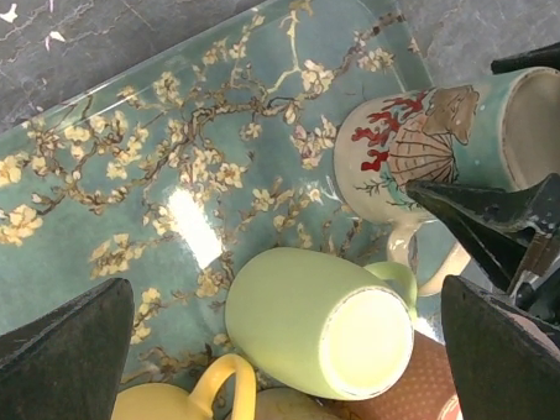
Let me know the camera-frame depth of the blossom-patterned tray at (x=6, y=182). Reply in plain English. The depth is 288 mm.
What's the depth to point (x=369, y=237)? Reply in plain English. Somewhere near 387 mm.
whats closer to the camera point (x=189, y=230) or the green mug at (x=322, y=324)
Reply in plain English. I'd say the green mug at (x=322, y=324).
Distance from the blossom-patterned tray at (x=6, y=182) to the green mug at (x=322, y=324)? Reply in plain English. roughly 184 mm
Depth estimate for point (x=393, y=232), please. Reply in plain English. Roughly 374 mm from the viewpoint.
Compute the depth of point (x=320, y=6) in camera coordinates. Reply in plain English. Looks like 369 mm.
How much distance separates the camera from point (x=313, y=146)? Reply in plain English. Around 367 mm.
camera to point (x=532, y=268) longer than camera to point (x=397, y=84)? No
